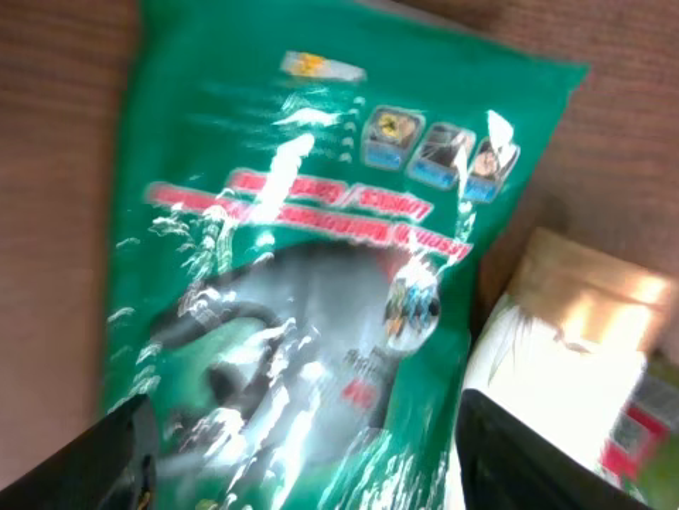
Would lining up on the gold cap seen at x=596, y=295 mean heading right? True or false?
True.
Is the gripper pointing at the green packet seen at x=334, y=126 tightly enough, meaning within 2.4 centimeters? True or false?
False.
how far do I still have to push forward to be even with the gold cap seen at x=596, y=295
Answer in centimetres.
5.6
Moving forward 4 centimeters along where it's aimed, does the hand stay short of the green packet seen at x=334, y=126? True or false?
True.
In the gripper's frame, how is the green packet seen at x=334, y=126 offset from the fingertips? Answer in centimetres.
right 0.8, up 4.6, forward 7.3
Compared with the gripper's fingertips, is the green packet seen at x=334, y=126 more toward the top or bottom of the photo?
Top.
